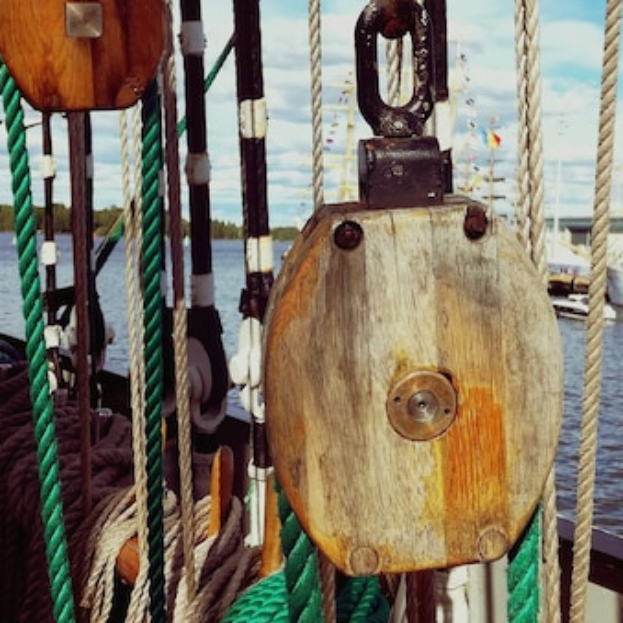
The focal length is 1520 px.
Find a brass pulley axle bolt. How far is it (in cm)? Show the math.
Location: (421, 405)
Endpoints: (401, 436), (443, 373)
Apparent size = √((443 - 401)² + (436 - 373)²) = 76 px
Real size ≈ 5.2 cm
Distance = focal length × real size / apparent size = 1520 × 5.2 / 76 = 104.0 cm
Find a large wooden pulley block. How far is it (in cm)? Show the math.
Location: (410, 385)
Endpoints: (403, 212), (418, 568)
Apparent size = √((418 - 403)² + (568 - 212)²) = 356 px
Real size ≈ 24.8 cm
Distance = focal length × real size / apparent size = 1520 × 24.8 / 356 = 105.9 cm
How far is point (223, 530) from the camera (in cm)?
181.8
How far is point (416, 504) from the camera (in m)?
1.06
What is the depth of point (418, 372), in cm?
105.3
